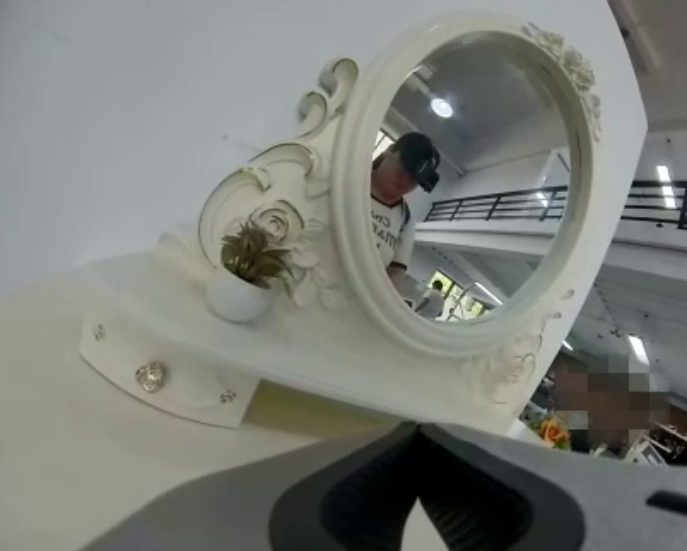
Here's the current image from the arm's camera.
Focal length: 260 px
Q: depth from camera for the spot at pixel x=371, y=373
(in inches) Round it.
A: Looking through the camera, the spot at pixel x=371, y=373 is about 14 inches away.
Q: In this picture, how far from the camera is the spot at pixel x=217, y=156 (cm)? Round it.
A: The range from the camera to the spot at pixel x=217, y=156 is 32 centimetres.
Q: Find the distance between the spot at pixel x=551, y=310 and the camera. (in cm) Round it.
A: The camera is separated from the spot at pixel x=551, y=310 by 42 centimetres.
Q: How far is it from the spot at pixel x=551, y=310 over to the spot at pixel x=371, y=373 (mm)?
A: The real-world distance between the spot at pixel x=551, y=310 and the spot at pixel x=371, y=373 is approximately 404 millimetres.
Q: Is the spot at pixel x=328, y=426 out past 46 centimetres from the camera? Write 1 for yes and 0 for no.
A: 0
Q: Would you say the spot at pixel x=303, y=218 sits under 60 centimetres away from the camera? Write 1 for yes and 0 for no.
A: 1
